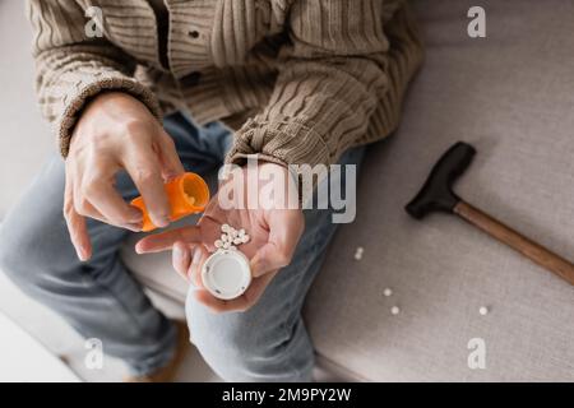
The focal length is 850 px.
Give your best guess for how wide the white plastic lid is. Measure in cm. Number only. 4.8
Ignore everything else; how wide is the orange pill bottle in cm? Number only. 3.6
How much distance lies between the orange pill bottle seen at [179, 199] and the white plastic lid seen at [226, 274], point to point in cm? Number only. 9.1
